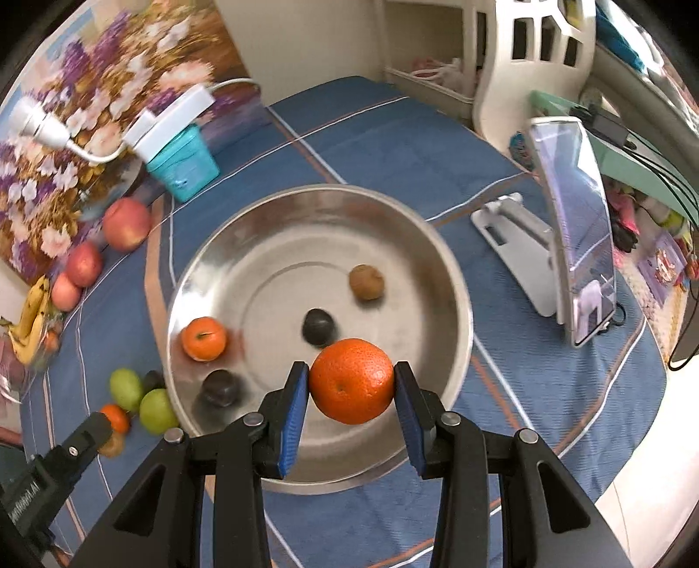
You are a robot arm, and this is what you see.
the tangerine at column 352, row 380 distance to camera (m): 0.106
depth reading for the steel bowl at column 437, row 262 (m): 0.176
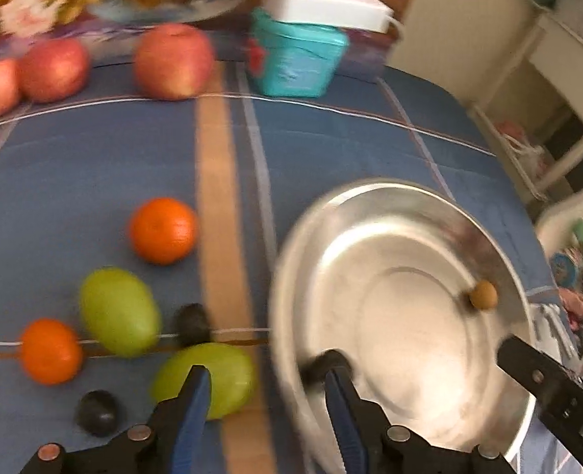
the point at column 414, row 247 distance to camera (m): 0.249
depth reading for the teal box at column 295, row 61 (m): 0.272
